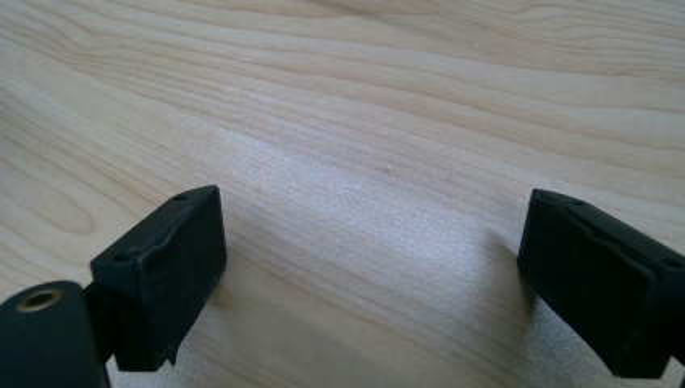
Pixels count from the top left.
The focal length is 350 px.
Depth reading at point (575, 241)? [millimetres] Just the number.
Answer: 71
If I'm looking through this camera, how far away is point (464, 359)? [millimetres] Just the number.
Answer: 89
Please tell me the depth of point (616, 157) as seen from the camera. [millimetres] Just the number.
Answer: 116
